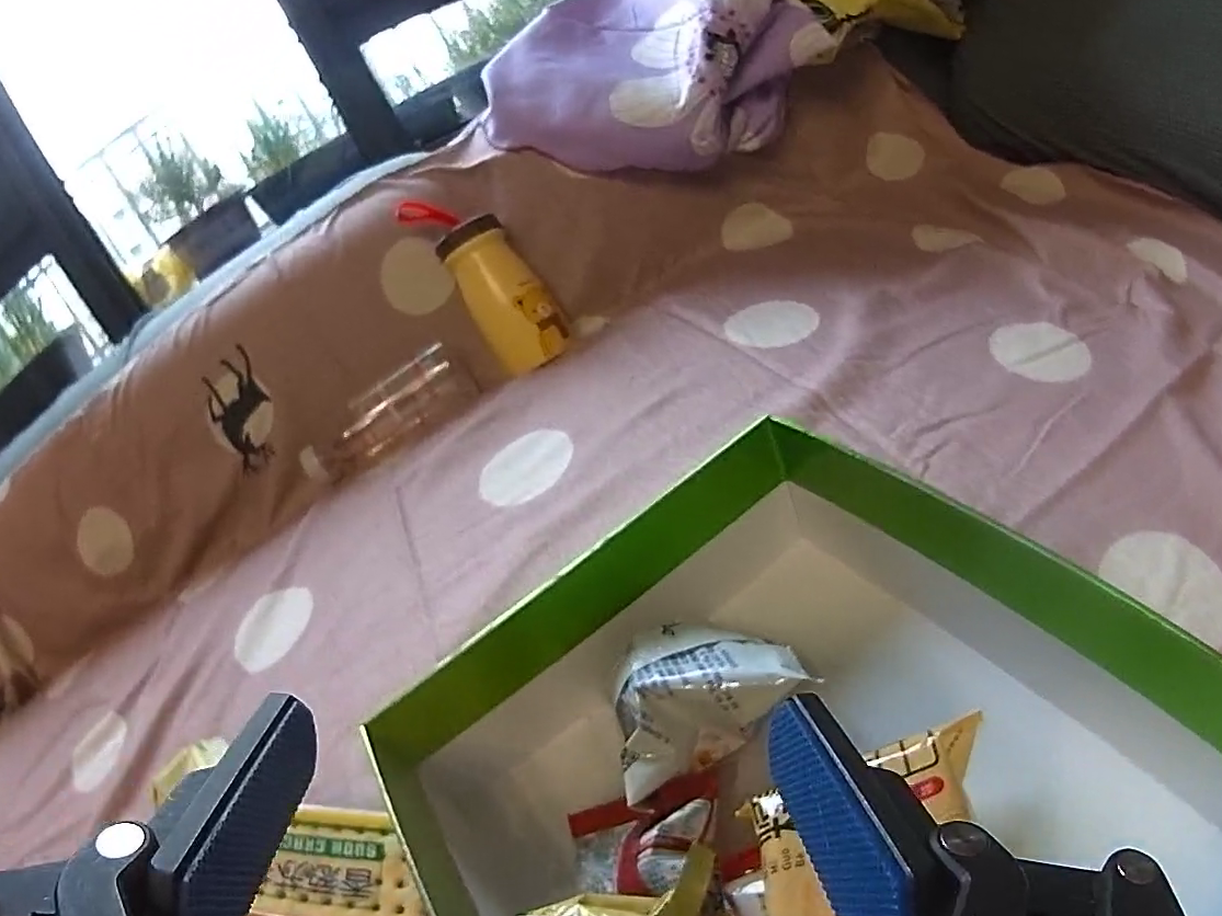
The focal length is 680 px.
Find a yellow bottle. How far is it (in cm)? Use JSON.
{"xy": [523, 324], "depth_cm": 53.4}
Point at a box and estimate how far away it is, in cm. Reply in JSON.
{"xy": [510, 760], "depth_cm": 27.2}
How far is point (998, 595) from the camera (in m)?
0.18
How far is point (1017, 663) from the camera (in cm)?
19.4
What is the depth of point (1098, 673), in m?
0.15
